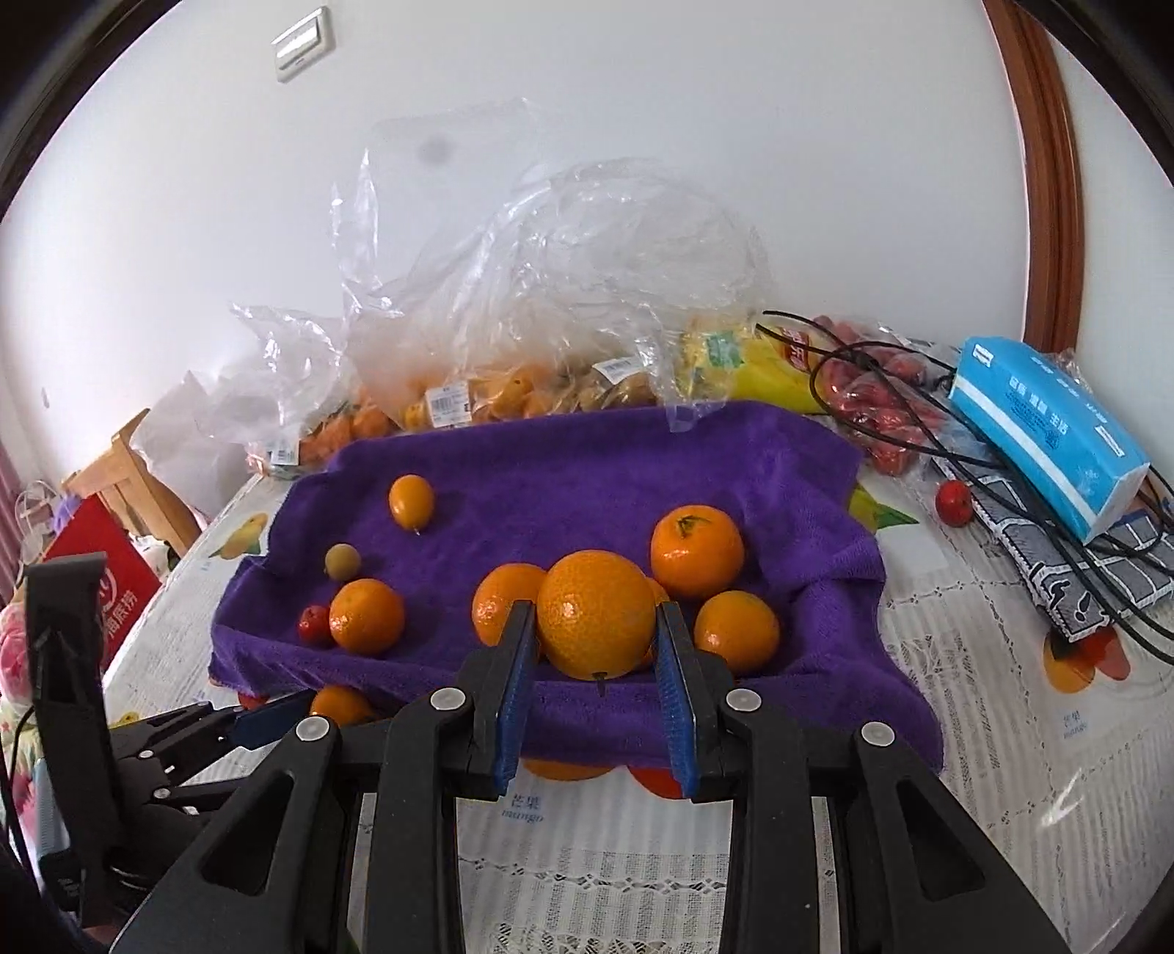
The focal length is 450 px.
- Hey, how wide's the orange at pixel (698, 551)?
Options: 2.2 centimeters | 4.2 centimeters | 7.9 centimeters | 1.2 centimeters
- 4.2 centimeters
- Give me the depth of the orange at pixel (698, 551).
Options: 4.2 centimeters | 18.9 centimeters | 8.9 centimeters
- 18.9 centimeters
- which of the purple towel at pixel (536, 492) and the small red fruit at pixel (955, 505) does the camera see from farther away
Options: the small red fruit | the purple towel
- the purple towel
